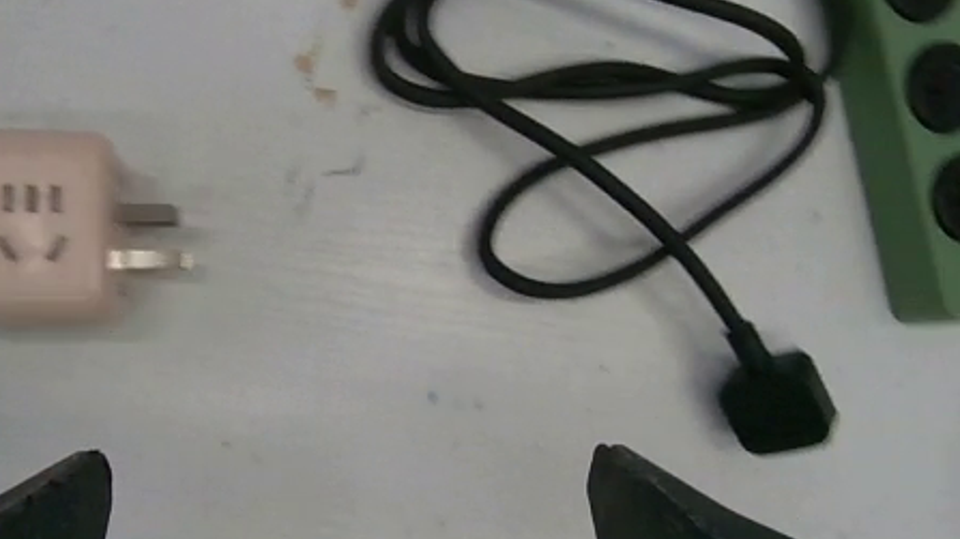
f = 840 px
If this image were projected onto a see-through screen, is the green socket strip on the left or right for viewers on the projector's side?
right
Would you be wrong to say the green socket strip is in neither the centre nor the left of the picture?
no
After turning the picture upside down, would the green socket strip end up nearer the top edge than the pink cube adapter?
no
